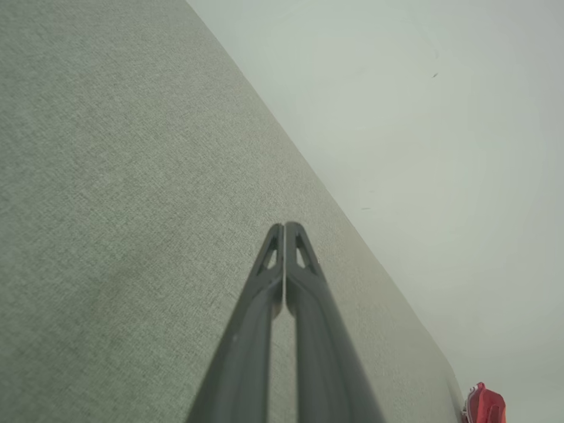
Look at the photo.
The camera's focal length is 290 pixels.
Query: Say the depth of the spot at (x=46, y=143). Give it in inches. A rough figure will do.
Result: About 6 in from the camera.
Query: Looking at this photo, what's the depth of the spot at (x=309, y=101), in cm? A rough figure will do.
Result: Estimated at 57 cm.
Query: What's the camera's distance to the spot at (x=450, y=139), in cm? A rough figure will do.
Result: Around 56 cm.
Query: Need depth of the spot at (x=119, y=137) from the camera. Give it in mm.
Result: Looks like 202 mm.
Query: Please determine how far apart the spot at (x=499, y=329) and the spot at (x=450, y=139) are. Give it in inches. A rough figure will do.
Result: Close to 23 in.
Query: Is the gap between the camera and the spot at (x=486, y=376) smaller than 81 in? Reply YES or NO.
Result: YES.
